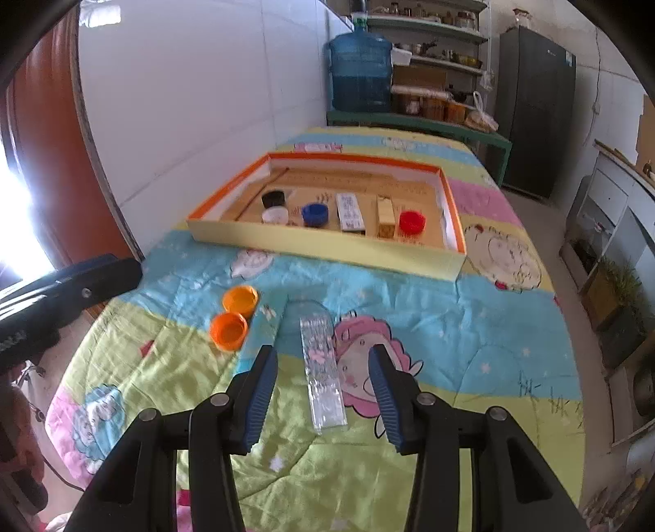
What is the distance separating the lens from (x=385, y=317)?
7.62 inches

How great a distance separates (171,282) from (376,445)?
24.4 cm

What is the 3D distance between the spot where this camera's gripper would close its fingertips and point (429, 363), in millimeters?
85

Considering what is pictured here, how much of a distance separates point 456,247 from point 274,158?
1.134ft

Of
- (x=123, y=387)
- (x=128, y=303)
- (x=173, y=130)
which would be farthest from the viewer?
(x=173, y=130)

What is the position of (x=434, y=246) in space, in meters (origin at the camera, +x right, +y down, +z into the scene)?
(0.119, -0.043, 0.252)

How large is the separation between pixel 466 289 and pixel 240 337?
0.203m

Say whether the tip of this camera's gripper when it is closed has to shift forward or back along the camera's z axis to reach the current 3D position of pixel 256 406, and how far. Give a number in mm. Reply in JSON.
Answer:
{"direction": "back", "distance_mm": 51}

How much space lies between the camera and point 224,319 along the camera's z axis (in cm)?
19.0

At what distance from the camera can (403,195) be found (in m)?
0.325

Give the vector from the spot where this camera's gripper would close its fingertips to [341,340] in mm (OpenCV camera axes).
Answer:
(11, 4, 54)

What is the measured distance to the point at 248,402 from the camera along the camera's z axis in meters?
0.075

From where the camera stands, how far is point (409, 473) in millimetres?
114

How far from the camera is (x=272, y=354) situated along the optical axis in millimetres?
110

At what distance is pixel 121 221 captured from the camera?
226 millimetres

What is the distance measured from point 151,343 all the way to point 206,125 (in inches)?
13.70

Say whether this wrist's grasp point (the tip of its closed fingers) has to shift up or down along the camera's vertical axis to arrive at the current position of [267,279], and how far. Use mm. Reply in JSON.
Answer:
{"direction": "up", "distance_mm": 42}

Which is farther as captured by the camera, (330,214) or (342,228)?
(330,214)

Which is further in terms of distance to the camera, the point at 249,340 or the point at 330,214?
the point at 330,214

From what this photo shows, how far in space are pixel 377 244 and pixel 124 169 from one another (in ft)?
1.006

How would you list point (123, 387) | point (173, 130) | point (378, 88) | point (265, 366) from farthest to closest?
point (378, 88) → point (173, 130) → point (123, 387) → point (265, 366)

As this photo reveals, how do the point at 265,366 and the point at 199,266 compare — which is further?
the point at 199,266

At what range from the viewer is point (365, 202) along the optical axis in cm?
30.9

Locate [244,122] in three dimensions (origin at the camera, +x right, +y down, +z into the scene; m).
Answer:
(-0.163, -0.331, 0.411)

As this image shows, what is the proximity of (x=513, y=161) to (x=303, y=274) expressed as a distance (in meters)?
2.128

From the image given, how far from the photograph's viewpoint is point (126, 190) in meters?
0.220

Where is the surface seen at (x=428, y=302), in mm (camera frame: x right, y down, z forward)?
(89, 14, 202)
